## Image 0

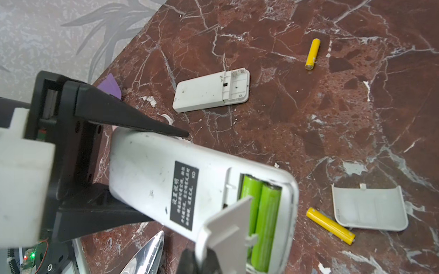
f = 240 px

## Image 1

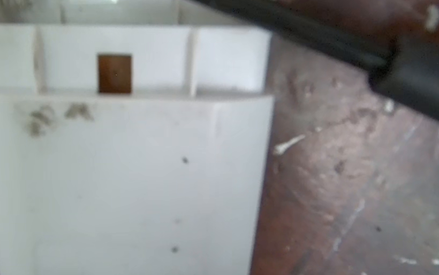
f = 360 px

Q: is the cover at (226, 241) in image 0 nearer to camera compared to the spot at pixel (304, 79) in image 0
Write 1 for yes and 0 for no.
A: 1
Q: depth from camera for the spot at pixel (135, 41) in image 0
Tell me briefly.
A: Depth: 56.9 centimeters.
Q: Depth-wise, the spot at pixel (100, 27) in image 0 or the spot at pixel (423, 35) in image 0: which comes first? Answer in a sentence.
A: The spot at pixel (423, 35) in image 0 is closer.
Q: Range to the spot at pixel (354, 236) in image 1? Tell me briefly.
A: 8.9 centimeters from the camera.
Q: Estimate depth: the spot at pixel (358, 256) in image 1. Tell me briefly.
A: 9.1 centimeters.
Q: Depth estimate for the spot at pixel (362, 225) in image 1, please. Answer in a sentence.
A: Its depth is about 8.8 centimeters.
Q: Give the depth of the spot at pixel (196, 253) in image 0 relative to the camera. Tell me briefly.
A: About 8.8 centimeters from the camera.
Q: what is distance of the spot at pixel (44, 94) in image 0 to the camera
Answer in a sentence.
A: The camera is 14.0 centimeters from the spot at pixel (44, 94) in image 0.
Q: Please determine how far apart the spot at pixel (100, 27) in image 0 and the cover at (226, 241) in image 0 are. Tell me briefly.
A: Best guess: 66.3 centimeters.
